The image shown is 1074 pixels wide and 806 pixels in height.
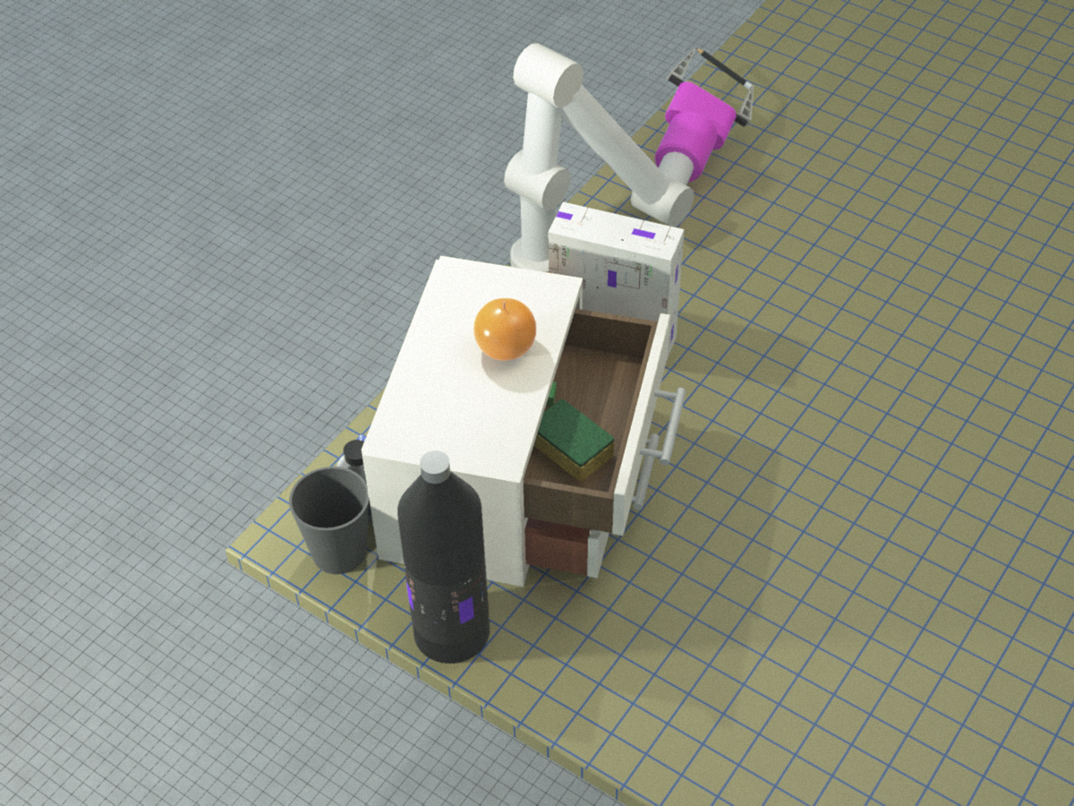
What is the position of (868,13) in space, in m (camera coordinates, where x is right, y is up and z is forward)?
(0.538, 0.631, 2.593)

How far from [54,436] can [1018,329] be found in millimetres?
1851

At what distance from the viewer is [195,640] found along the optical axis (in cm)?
278.5

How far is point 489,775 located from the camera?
2609 millimetres

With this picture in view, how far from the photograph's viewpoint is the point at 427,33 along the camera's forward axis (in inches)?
153.89

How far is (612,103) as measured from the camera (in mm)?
3724

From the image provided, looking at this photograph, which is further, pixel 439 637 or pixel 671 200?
pixel 671 200

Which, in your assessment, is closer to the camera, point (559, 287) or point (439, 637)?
point (439, 637)

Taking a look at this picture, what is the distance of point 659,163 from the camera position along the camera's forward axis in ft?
7.382

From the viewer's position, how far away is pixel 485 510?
70.03 inches

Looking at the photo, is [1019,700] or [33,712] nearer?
[1019,700]

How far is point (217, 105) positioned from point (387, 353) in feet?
2.977

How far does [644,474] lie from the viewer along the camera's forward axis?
190.9 centimetres

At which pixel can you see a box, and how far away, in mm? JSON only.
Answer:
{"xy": [619, 262], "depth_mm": 1981}

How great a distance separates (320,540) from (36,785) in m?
1.077

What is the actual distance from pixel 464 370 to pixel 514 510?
179 millimetres

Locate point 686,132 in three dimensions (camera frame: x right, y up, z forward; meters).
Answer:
(0.208, 0.376, 2.227)

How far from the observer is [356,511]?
1.894 meters

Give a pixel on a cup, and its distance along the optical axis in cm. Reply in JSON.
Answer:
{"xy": [328, 509], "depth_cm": 190.2}
